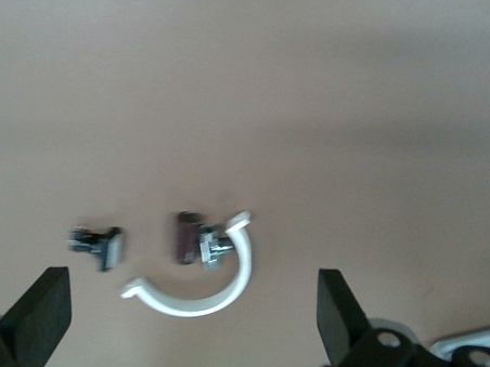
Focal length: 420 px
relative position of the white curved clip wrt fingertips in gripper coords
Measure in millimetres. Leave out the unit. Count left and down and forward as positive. 35, 208, 385
